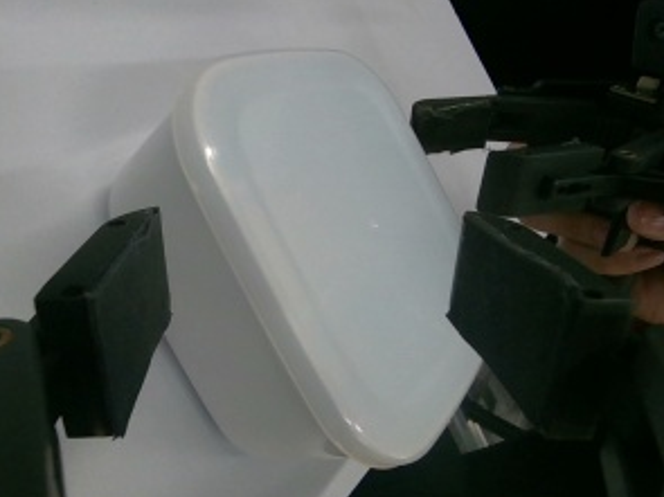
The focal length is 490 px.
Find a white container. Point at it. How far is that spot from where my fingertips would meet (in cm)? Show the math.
Where the fingertips would meet: pixel (300, 235), depth ≈ 10.8 cm
White container: pixel (284, 172), depth ≈ 13.6 cm
Ahead = object depth - fingertip depth = 13.6 - 10.8 = 2.8 cm
Right of the fingertips ≈ -0.3 cm
Down from the fingertips ≈ -1.9 cm
Distance = sqrt(ahead^2 + right^2 + down^2) = sqrt(2.8^2 + (-0.3)^2 + (-1.9)^2) = 3.4 cm
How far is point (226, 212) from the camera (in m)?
0.121
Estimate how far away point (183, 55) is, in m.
0.218
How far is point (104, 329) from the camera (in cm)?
7.6
